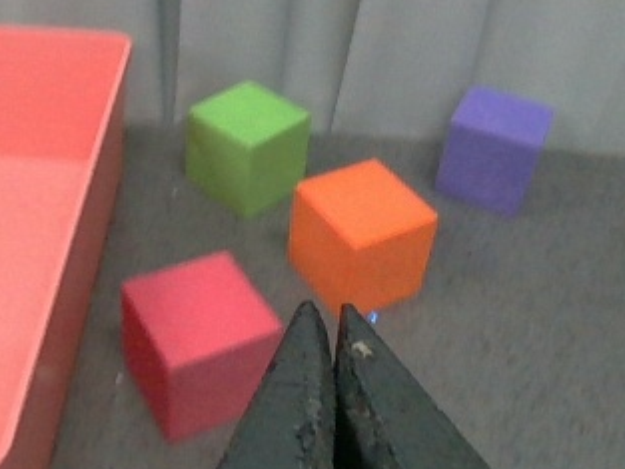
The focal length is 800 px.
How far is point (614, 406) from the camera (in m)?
0.437
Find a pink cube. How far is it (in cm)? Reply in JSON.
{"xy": [200, 330], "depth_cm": 38.3}
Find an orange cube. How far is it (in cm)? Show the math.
Pixel: (360, 234)
Edges: (290, 235), (434, 235)
Apparent size = 434 − 290 = 144 px
Real size ≈ 8.8 cm
Depth = focal length × real size ÷ apparent size = 800 × 8.8 ÷ 144 = 48.9 cm
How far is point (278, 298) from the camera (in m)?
0.495
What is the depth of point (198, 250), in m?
0.529
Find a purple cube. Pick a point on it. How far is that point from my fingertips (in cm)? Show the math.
Where the fingertips would meet: pixel (323, 332), depth ≈ 10.2 cm
Purple cube: pixel (498, 130), depth ≈ 54.6 cm
Ahead = object depth − fingertip depth = 54.6 − 10.2 = 44.4 cm
Right of the fingertips ≈ 16.5 cm
Down from the fingertips ≈ -5.7 cm
Straight-line distance = √(ahead² + right² + down²) = √(44.4² + 16.5² + (-5.7)²) = 47.7 cm
